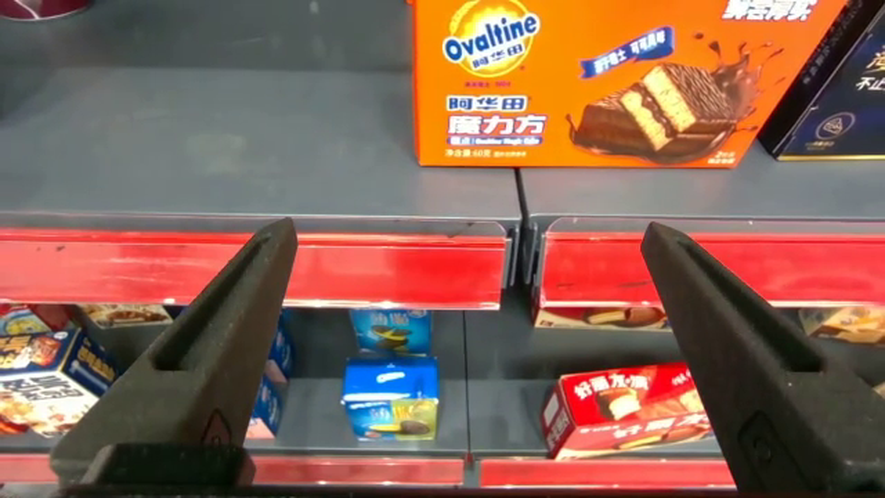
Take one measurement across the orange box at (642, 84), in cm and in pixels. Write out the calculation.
Real span ≈ 17.9 cm
Edge pixels: (414, 84), (790, 84)
Span in the image = 790 − 414 = 376 px
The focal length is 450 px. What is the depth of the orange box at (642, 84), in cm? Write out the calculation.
Distance = focal length × real span / span in the image = 450 × 17.9 / 376 = 21.4 cm
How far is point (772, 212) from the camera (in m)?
0.234
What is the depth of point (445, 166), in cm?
25.3
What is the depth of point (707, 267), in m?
0.103
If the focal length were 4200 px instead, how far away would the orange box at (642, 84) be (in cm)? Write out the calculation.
Distance = focal length × real span / span in the image = 4200 × 17.9 / 376 = 199.9 cm
